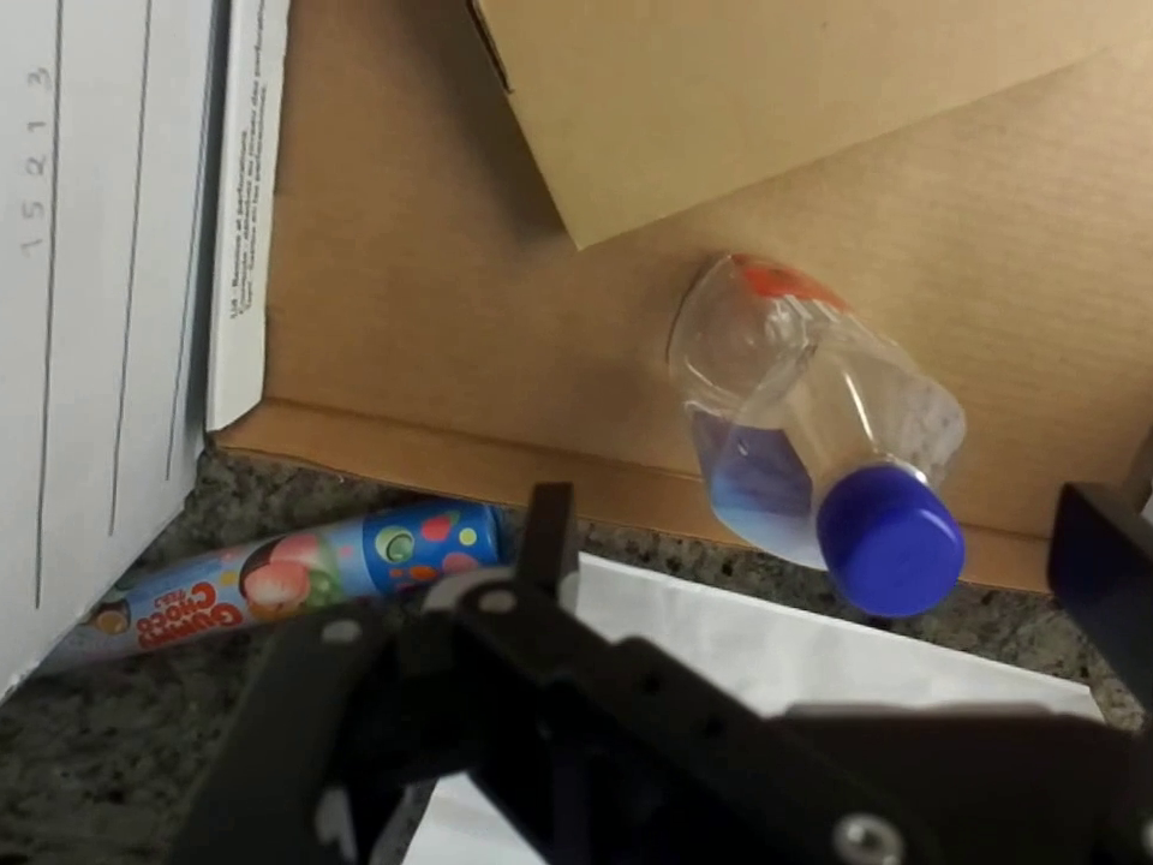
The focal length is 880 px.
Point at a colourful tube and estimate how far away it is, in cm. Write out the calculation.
Location: (381, 554)
Endpoints: (259, 542), (276, 619)
Apparent span = √((276 − 259)² + (619 − 542)²) = 79 px
Physical span ≈ 3.2 cm
Depth = focal length × physical span / apparent span = 880 × 3.2 / 79 = 35.6 cm
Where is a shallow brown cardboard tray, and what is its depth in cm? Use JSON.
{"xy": [1038, 232], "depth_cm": 35.5}
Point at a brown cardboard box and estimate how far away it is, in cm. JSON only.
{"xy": [685, 97], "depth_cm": 28.9}
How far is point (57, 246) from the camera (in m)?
0.22
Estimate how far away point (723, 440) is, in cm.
24.5
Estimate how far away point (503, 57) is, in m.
0.28
